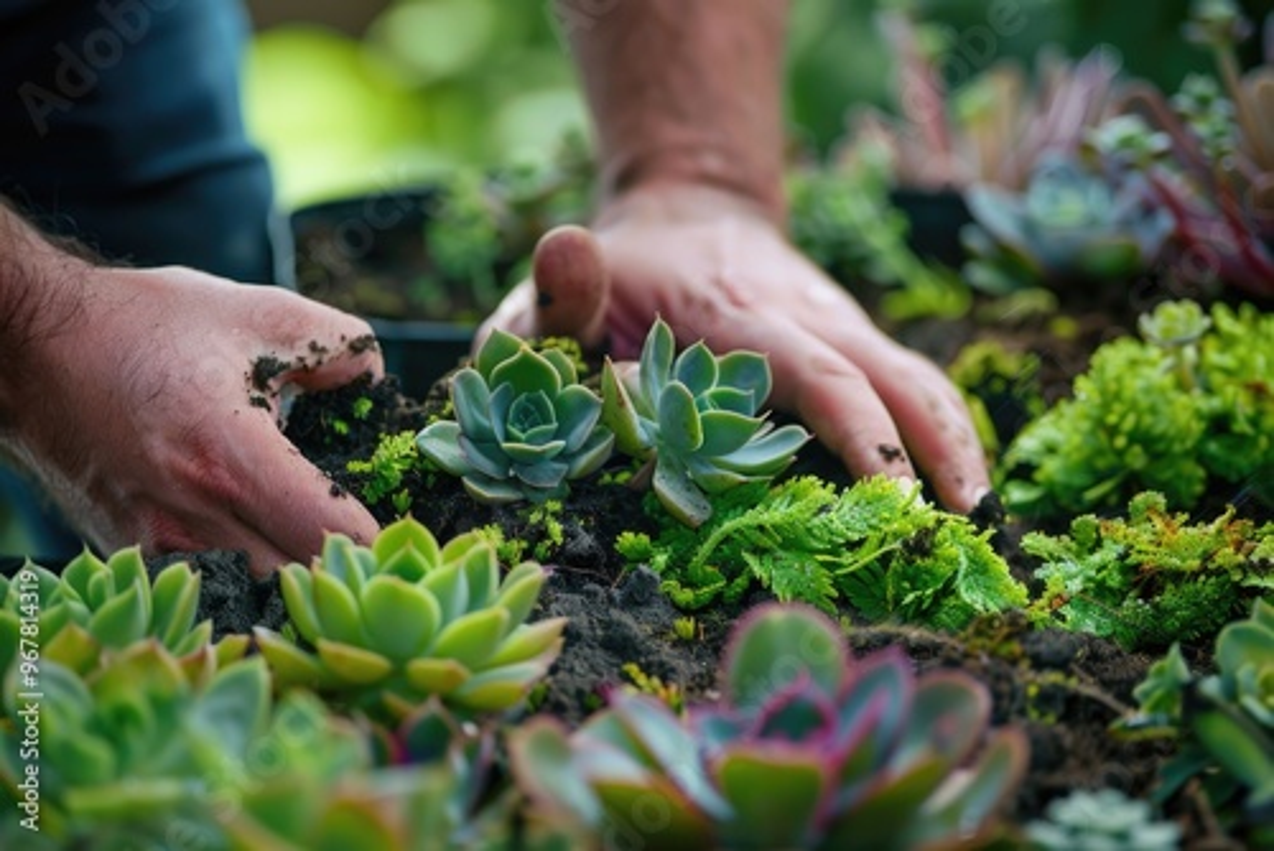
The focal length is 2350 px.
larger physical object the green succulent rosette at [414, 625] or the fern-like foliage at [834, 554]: fern-like foliage
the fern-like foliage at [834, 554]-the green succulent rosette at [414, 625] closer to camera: green succulent rosette
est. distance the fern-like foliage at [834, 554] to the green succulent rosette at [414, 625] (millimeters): 192
